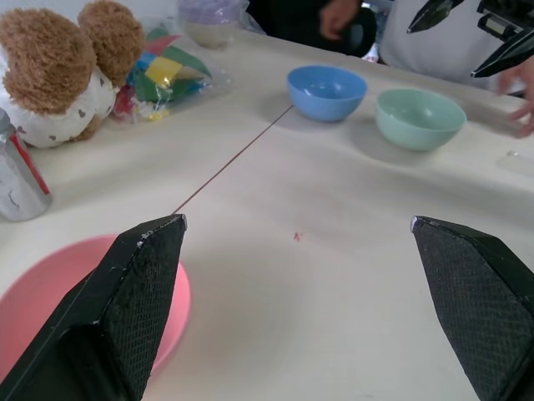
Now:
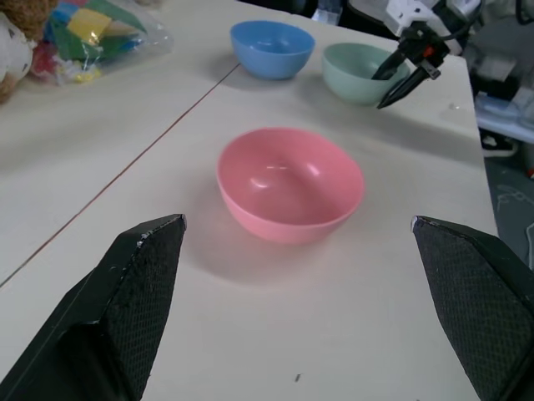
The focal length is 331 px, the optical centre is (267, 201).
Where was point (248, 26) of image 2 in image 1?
[303, 71]
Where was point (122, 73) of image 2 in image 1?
[187, 112]
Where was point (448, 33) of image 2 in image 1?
moved
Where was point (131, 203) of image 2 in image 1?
[186, 236]
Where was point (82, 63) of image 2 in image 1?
[154, 104]
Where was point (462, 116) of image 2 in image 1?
[522, 165]
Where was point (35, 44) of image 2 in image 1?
[118, 90]
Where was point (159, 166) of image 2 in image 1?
[213, 202]
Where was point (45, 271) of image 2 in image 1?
hidden
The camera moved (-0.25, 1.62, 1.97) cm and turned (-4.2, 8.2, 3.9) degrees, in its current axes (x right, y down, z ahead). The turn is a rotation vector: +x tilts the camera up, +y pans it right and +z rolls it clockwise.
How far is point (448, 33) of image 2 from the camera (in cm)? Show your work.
In image 1: it moved, so can't triangulate
Depth by eye ~ 37.1 cm
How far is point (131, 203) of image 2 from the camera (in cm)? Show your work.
In image 1: (186, 236)
Lens distortion: small
With the camera's turn undone = (186, 236) rotated by (4.2, -8.2, -3.9) degrees = (136, 220)
Disparity in y = 220 - 203 = 17 px
Pixels from centre = 220 - 201 = 19 px
Depth = (focal length * move down - pixels from centre * move ahead) / disparity = (331 * 1.62 - 19 * 1.97) / 17 = (536.22 - 37.43) / 17 = 498.79 / 17 = 29.3 cm
